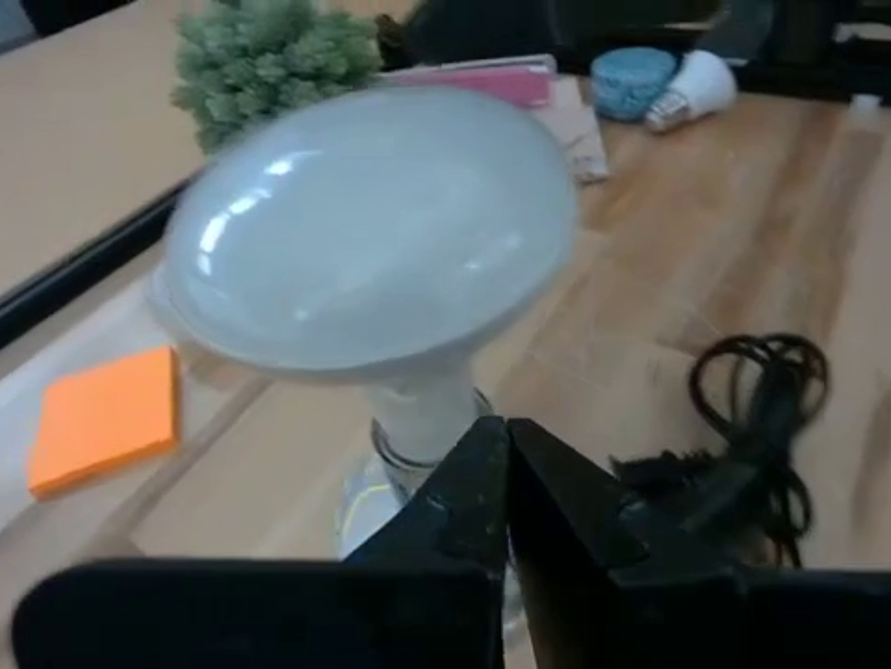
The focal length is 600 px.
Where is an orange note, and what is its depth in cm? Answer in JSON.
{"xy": [112, 406], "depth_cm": 32.9}
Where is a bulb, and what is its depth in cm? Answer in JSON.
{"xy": [700, 91], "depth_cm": 43.8}
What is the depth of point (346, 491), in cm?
27.3
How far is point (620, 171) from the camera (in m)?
0.428
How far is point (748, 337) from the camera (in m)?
0.301
